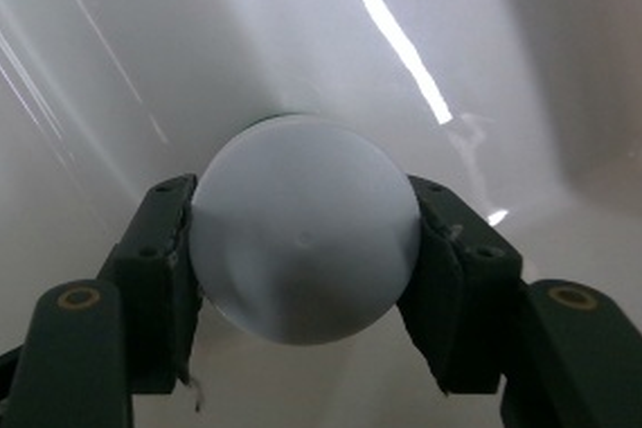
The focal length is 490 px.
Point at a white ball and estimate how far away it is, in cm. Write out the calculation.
Pixel: (302, 226)
Opposite edges: (260, 334), (345, 130)
Span in pixels = √((345 - 260)² + (334 - 130)²) = 221 px
True span ≈ 3.8 cm
Distance = focal length · true span / span in pixels = 490 · 3.8 / 221 = 8.4 cm
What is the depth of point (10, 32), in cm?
13.0
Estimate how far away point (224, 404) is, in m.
0.144
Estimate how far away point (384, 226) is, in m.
0.083
